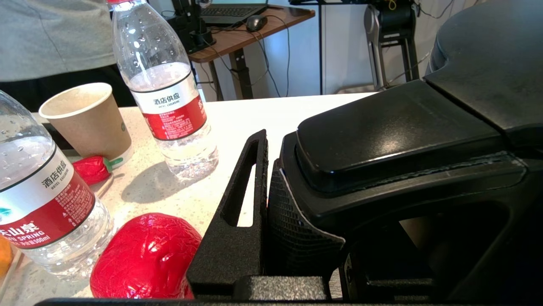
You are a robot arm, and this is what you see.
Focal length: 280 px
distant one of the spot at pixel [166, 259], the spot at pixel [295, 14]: The spot at pixel [295, 14]
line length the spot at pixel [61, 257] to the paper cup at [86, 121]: 158 millimetres
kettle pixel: Not visible
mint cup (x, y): Mint cup not found
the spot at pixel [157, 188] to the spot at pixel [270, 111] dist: 200 millimetres
